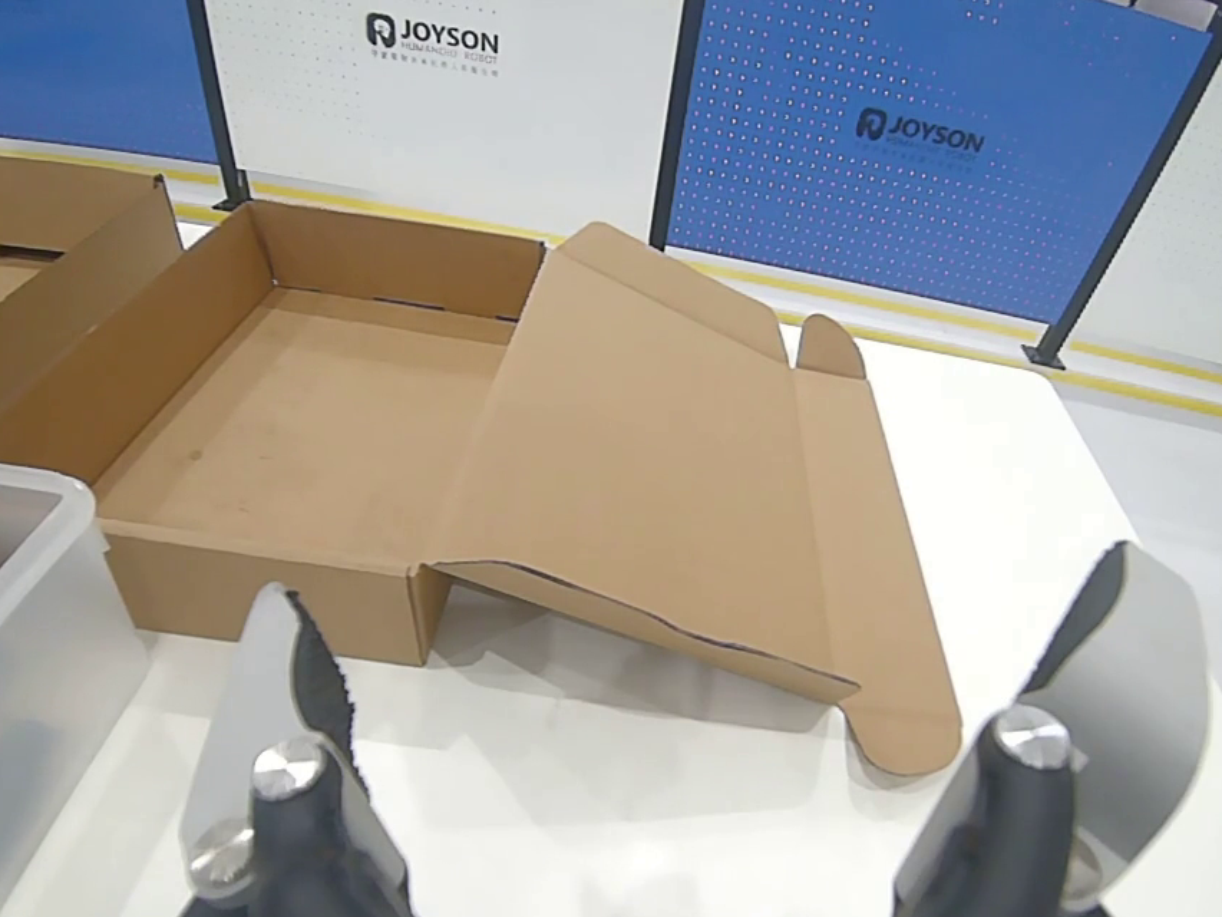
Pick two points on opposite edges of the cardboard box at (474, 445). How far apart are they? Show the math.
Physical size ≈ 47.7 cm
Edges: (54, 364), (906, 529)
Size in the image = √((906 − 54)² + (529 − 364)²) = 868 px
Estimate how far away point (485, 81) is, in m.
2.045
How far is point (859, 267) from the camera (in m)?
2.339
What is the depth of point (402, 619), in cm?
28.8
